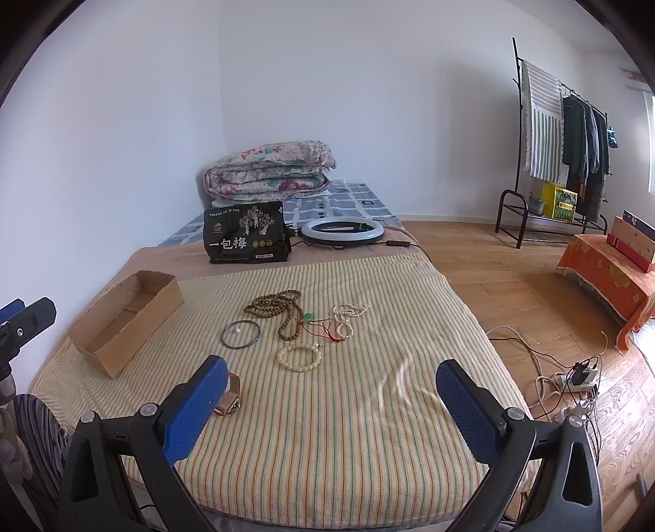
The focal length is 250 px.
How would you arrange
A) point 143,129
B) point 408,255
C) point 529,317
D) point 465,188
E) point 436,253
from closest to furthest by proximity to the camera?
point 408,255 < point 143,129 < point 529,317 < point 436,253 < point 465,188

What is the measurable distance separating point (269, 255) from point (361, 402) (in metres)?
0.456

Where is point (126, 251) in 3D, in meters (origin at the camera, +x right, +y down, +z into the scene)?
(-0.752, -0.120, 0.701)

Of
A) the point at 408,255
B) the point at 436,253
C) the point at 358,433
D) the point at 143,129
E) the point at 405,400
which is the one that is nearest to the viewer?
the point at 358,433

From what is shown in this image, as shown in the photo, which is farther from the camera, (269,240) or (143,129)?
(143,129)

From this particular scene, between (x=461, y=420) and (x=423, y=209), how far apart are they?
206.0 centimetres

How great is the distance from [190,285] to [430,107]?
1.955 m

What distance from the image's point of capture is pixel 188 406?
0.069m

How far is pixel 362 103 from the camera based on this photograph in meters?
1.457

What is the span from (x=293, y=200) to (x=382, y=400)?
1.220m

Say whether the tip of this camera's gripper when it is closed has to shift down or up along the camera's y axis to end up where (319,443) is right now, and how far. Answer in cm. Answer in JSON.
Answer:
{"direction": "down", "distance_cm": 14.6}

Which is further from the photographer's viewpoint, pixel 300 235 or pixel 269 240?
pixel 300 235

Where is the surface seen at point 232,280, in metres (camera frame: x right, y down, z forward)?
(-0.231, -0.010, 0.569)

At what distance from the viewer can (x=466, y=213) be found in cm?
189.6

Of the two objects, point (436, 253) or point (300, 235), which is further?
point (436, 253)

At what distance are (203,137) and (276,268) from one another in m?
1.243

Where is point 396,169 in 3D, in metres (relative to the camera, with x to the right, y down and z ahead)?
(0.508, -0.871, 1.725)

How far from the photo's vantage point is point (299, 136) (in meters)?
1.582

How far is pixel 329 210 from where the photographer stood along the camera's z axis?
1.099m

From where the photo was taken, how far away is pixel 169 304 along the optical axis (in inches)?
17.65

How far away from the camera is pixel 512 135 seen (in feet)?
4.826

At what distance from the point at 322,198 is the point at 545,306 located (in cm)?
131.6

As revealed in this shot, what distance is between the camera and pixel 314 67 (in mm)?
1298

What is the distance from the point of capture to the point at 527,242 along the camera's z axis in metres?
1.556

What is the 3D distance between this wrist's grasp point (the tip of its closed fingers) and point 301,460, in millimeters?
189

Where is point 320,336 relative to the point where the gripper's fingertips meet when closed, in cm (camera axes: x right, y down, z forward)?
(-1.6, 4.8, 27.2)

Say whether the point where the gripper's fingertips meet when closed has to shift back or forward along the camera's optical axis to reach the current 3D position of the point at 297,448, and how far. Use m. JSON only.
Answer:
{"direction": "forward", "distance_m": 0.112}
